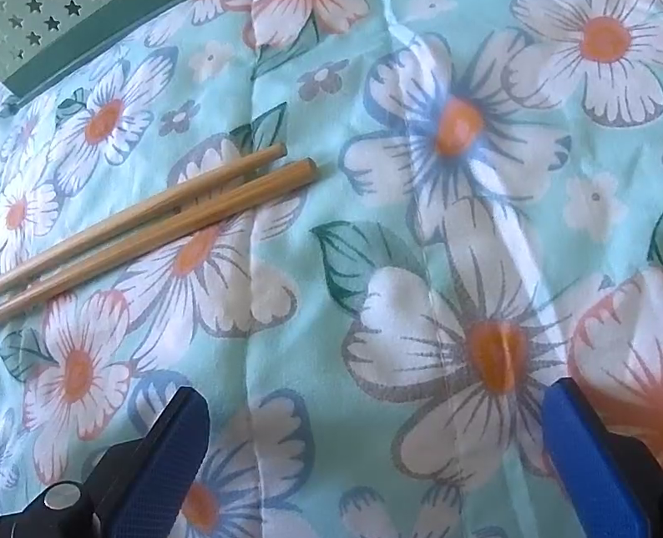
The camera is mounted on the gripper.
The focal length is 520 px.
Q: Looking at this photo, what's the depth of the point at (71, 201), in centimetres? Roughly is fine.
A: 19 centimetres
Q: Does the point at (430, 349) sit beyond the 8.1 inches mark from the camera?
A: No
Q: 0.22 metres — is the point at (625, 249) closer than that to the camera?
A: Yes
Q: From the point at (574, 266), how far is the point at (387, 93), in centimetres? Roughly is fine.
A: 8 centimetres
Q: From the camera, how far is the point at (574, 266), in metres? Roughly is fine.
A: 0.12 metres
